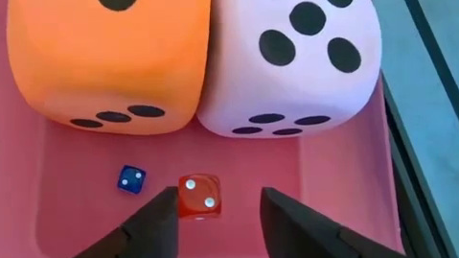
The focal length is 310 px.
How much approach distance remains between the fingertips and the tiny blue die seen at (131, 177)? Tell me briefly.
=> Roughly 6.6 centimeters ahead of the tips.
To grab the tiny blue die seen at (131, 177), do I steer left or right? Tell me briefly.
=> Left.
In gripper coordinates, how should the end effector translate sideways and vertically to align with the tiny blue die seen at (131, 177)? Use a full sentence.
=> It's 4.6 centimeters left and 2.2 centimeters down in the gripper's frame.
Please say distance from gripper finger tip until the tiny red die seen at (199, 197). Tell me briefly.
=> About 1.1 centimeters straight-line.
